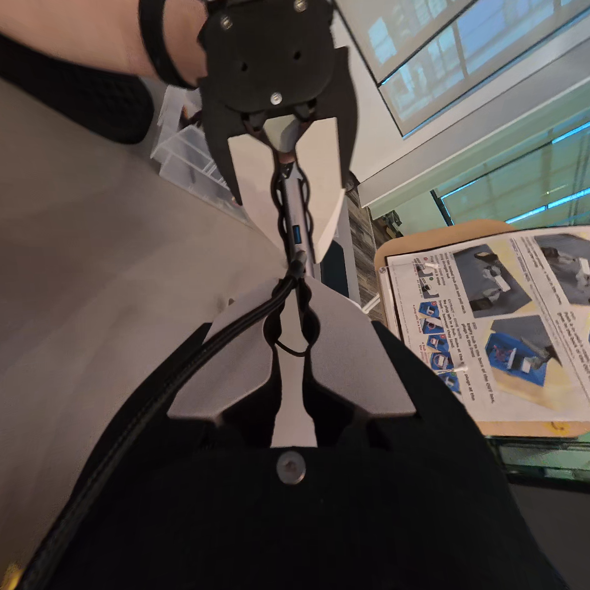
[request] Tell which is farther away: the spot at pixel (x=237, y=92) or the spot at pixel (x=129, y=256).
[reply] spot at pixel (x=129, y=256)
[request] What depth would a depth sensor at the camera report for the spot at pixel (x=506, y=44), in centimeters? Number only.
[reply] 227.9
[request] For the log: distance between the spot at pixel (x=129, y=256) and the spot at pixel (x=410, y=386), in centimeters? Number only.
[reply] 30.1
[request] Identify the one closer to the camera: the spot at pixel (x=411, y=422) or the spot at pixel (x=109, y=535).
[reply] spot at pixel (x=109, y=535)
